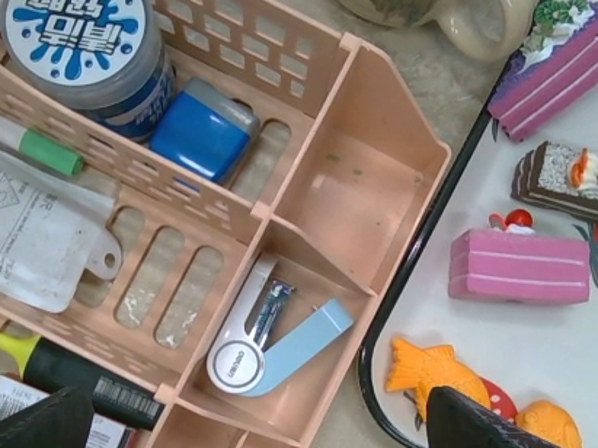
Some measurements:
Input: What's the depth to the stapler? (Unit: inches) A rough figure will do. Digits only.
Output: 10
Input: Which is further into the scene, the round tin or the pink cake?
Output: pink cake
Input: Check the length of the pink cake. (Unit: inches) A rough figure will do. Digits only.
Output: 3
Input: Would you say the pink cake is wider than 0.8 inches? Return a boolean.
Output: True
Input: What is the Euclidean distance between the stapler at (301, 348) and the round tin at (80, 21)? (Unit: inches) A rough figure will do. Digits only.
Output: 7
